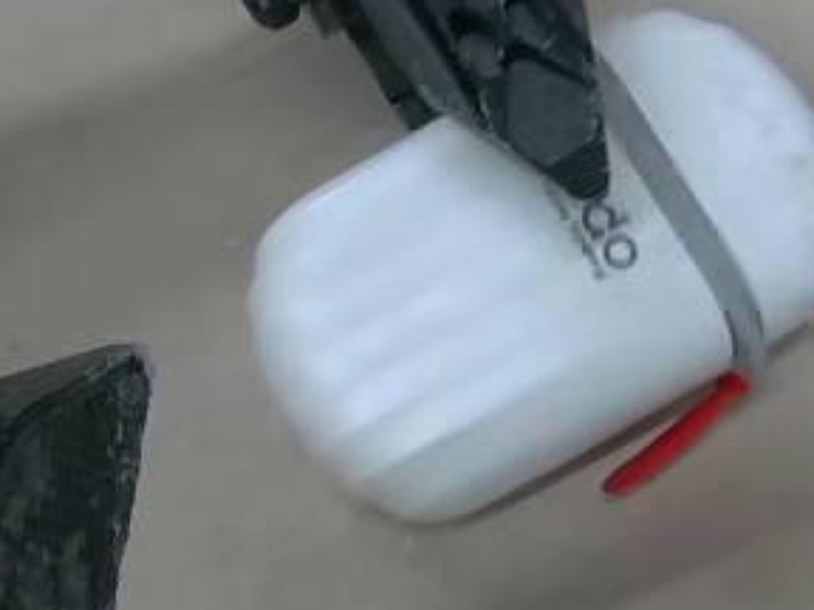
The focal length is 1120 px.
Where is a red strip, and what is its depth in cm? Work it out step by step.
Pixel: (733, 385)
Endpoints: (611, 495), (745, 377)
Size in the image = √((745 - 611)² + (495 - 377)²) = 179 px
True size ≈ 3.1 cm
Depth = focal length · true size / size in the image = 1120 · 3.1 / 179 = 19.4 cm
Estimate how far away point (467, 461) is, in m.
0.174
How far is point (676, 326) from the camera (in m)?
0.173
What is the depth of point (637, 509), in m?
0.189
